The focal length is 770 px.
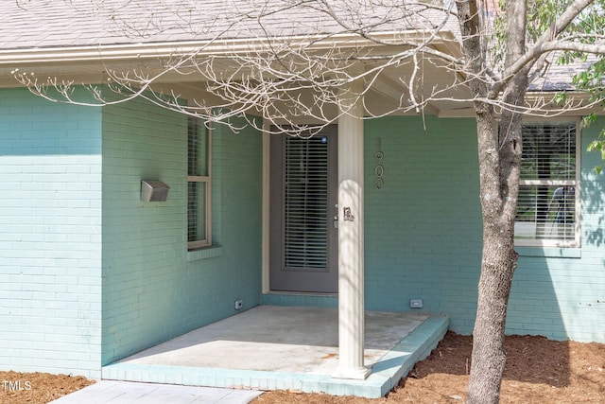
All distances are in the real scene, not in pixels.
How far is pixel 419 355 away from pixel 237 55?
3.50 metres

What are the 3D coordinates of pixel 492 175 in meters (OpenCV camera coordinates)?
(1.29, -0.18, 5.26)

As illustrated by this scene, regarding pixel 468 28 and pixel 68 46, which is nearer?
pixel 468 28

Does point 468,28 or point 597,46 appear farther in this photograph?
point 468,28

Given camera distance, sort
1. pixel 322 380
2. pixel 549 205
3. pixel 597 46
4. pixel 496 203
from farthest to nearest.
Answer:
pixel 549 205 → pixel 322 380 → pixel 496 203 → pixel 597 46

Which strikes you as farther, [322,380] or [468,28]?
[322,380]

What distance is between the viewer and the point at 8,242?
277 inches

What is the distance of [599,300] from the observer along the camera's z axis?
8.95m

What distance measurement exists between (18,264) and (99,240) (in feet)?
2.85

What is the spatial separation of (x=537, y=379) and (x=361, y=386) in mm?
2158

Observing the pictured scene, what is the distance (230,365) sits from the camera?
22.5 feet

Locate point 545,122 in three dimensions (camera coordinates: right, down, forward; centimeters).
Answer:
(291, -95, 925)

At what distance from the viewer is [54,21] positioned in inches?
282

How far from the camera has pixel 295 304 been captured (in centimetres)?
1018

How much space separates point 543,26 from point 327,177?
3.68 m

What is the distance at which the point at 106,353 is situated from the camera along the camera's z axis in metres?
6.80

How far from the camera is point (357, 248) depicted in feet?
21.0

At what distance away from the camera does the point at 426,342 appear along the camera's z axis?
8.00 m

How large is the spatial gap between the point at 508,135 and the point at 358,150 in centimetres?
141

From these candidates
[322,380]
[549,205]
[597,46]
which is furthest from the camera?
[549,205]

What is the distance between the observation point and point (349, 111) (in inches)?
249

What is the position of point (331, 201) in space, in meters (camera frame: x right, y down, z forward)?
(0.38, -0.01, 10.31)

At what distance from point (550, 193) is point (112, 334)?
5399mm
